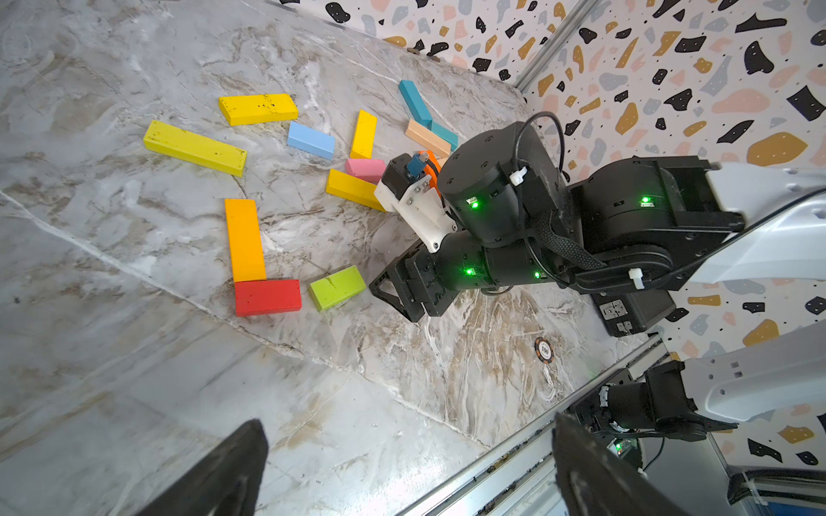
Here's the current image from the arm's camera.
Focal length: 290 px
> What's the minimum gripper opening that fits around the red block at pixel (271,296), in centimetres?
3.2
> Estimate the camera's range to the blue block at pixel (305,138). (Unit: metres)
0.386
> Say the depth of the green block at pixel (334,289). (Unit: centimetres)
32.9
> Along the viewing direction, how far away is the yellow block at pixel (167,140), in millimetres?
304
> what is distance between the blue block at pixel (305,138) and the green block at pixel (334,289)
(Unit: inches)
7.9
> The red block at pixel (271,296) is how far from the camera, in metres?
0.292
